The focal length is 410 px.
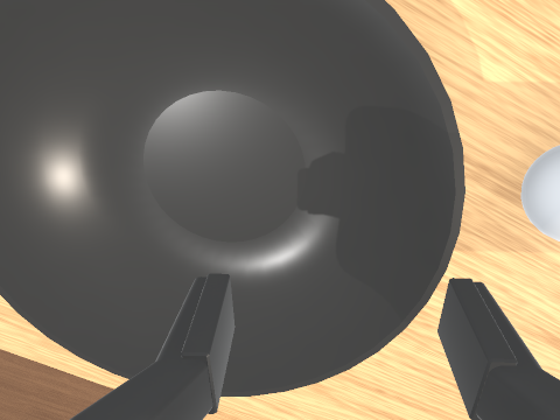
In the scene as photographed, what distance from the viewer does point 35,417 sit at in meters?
1.29

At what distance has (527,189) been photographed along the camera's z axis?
0.504ft

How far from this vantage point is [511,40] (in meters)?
0.15

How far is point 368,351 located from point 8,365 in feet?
4.44

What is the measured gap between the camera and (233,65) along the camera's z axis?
154 millimetres

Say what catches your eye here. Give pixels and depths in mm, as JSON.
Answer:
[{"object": "bowl", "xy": [201, 174], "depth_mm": 177}]

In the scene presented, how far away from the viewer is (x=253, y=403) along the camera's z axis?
0.816ft

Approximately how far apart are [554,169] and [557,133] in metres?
0.03

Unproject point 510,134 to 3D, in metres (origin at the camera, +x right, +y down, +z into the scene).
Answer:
(0.094, -0.031, 0.164)

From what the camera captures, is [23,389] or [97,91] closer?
[97,91]

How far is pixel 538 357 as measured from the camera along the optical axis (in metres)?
0.22

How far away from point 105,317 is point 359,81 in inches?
5.64

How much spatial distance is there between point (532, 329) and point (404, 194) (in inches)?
4.87

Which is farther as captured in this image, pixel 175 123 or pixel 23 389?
pixel 23 389

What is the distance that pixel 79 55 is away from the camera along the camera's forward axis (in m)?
0.14

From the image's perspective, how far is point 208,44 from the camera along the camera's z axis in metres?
0.15

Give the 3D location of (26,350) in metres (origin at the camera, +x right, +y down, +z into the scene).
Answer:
(-0.144, 0.080, 0.239)
